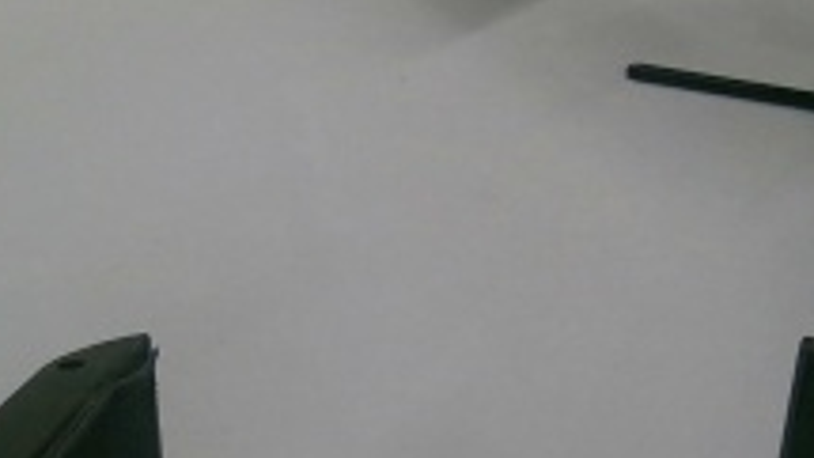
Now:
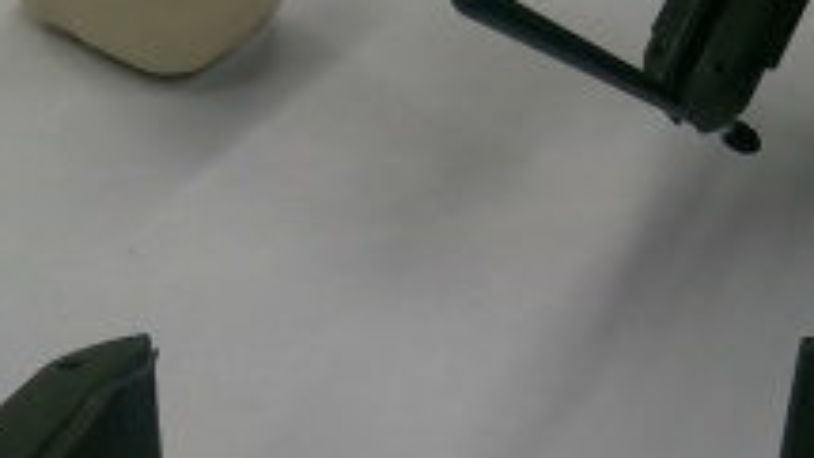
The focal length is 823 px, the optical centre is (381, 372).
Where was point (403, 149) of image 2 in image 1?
[640, 45]
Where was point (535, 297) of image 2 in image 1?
[751, 166]
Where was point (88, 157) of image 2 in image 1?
[374, 13]
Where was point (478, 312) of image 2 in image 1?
[696, 167]
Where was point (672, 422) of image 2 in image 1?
out of view
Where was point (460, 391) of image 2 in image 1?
[672, 218]
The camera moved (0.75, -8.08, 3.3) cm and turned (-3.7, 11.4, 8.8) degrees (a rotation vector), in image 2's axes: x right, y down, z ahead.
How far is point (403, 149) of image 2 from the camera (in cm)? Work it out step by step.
Match in image 1: (640, 45)
Lens distortion: small
Corrected for the turn = (640, 45) rotated by (3.7, -11.4, -8.8) degrees = (418, -29)
Shift in y = -29 - 149 = -178 px
Pixels from centre = -29 - 372 = -401 px
Depth = (focal length * move down - pixels from centre * move ahead) / shift = (823 * (-8.08) - (-401) * 3.3) / (-178) = (-6649.84 - (-1323.3)) / (-178) = -5326.54 / (-178) = 29.9 cm
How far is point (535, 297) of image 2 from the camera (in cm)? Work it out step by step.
Match in image 1: (751, 166)
Lens distortion: small
Corrected for the turn = (751, 166) rotated by (3.7, -11.4, -8.8) degrees = (536, 83)
Shift in y = 83 - 297 = -214 px
Pixels from centre = 83 - 372 = -289 px
Depth = (focal length * move down - pixels from centre * move ahead) / shift = (823 * (-8.08) - (-289) * 3.3) / (-214) = (-6649.84 - (-953.7)) / (-214) = -5696.14 / (-214) = 26.6 cm
